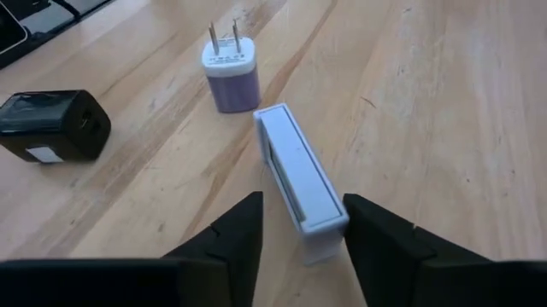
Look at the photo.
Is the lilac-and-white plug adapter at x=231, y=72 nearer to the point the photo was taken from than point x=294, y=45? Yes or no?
Yes.
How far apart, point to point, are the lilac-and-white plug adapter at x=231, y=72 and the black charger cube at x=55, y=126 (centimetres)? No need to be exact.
Roughly 9 cm in a straight line.
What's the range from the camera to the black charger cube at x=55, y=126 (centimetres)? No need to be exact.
The depth is 14 cm.
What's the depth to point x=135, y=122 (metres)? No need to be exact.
Looks like 0.18 m.
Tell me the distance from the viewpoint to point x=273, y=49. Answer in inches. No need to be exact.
Close to 9 in.
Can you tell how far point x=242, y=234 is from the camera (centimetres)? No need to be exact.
Point x=242, y=234 sits about 7 cm away.
